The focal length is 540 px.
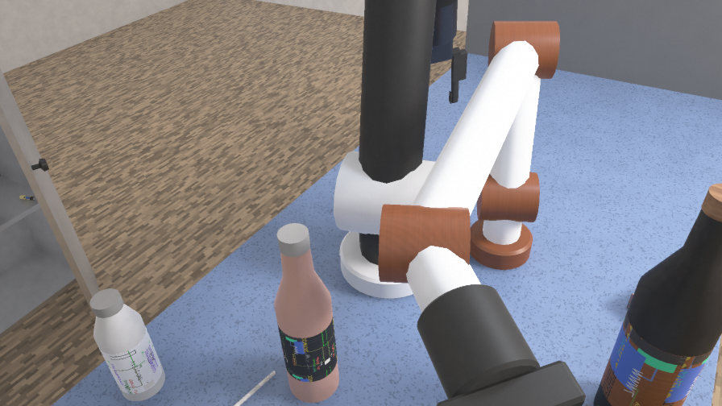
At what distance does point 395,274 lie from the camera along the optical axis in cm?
46.5

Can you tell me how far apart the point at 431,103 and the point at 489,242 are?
1.695 feet

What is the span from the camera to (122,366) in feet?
1.965

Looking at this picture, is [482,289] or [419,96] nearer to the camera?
[482,289]

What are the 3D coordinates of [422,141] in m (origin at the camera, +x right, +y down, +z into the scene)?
(0.078, -0.078, 0.684)

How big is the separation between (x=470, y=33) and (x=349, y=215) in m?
0.899

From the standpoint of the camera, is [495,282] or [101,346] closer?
[101,346]

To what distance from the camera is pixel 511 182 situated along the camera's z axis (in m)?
0.727

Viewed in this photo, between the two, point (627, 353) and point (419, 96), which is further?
point (419, 96)

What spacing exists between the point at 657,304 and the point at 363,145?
1.212 ft

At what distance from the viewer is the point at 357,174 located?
0.694 m

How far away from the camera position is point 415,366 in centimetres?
66.4

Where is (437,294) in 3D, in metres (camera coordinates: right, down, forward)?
(0.060, 0.072, 0.425)

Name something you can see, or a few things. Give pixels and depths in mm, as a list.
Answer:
- bottle (126, 346): 586 mm

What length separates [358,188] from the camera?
2.260ft

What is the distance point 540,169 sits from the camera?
0.994 metres

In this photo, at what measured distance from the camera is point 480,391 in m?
0.376

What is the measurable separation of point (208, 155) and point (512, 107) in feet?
6.004
